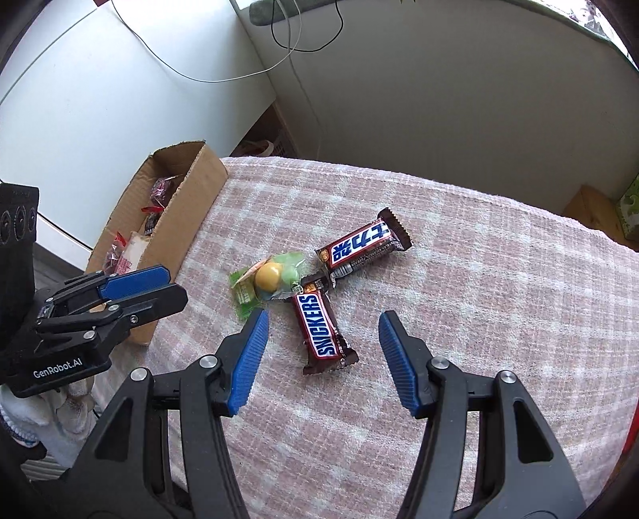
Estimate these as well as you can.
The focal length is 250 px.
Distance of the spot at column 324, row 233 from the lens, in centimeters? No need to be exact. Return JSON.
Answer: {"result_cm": 23}
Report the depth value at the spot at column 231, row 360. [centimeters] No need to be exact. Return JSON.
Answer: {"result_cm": 8}
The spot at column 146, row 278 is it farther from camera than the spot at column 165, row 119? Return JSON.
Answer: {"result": false}
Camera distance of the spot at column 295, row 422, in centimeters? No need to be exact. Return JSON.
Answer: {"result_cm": 16}
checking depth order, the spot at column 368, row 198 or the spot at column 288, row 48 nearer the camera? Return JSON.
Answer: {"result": "spot at column 368, row 198"}
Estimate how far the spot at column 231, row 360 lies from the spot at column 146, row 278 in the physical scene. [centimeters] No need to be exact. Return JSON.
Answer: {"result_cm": 12}
